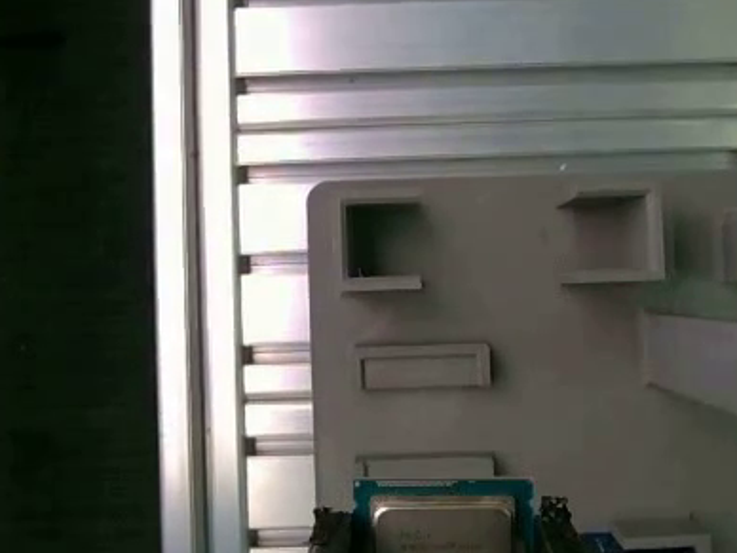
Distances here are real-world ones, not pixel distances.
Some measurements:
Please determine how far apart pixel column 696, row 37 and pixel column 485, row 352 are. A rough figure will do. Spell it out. Seven inches.
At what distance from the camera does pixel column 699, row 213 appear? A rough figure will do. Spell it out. Thirteen inches.
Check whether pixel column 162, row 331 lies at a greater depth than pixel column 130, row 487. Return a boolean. False
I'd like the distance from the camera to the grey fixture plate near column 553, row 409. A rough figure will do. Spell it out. Thirteen inches.
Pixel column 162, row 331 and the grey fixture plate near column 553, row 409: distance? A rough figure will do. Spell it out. Seven inches.
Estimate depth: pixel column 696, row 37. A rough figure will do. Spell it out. Thirteen inches.
